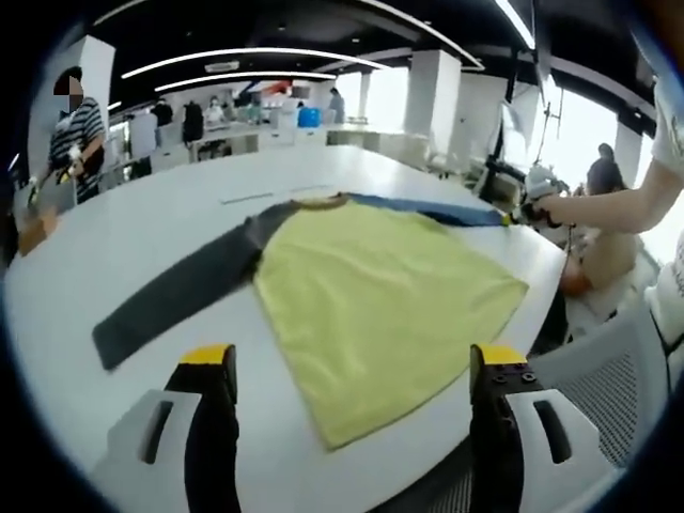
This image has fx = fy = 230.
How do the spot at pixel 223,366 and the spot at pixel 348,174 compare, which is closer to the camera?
The spot at pixel 223,366.
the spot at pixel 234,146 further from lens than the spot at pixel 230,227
Yes.
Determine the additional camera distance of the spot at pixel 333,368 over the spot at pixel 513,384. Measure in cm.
Approximately 13.2 centimetres.
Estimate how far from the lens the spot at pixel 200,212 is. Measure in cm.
Approximately 41.5 centimetres.
